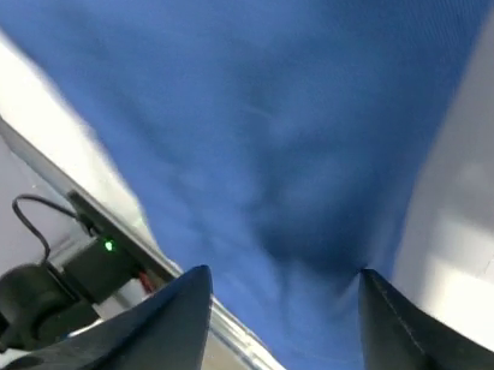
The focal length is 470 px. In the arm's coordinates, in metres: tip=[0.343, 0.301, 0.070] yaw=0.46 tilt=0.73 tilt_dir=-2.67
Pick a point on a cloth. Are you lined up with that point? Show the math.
Cloth: pixel (262, 79)
Going straight down, the gripper lands at: (302, 259)
Gap right in the picture ≈ -0.009 m
Gap up in the picture ≈ 0.065 m
Picture right, in the arm's axes = (cos(yaw), sin(yaw)) = (cos(0.46), sin(0.46)) = (0.896, 0.444)
Picture up, in the arm's axes = (-sin(yaw), cos(yaw)) = (-0.444, 0.896)
Move = gap right × picture right + gap up × picture up = -0.009 × (0.896, 0.444) + 0.065 × (-0.444, 0.896) = (-0.037, 0.054) m
Target = tip + move = (0.343, 0.301) + (-0.037, 0.054) = (0.306, 0.355) m
Distance to move = √((-0.037)² + 0.054²) = 0.065 m
Lined up (within 0.02 m)? 0.065 ≥ 0.02, so no
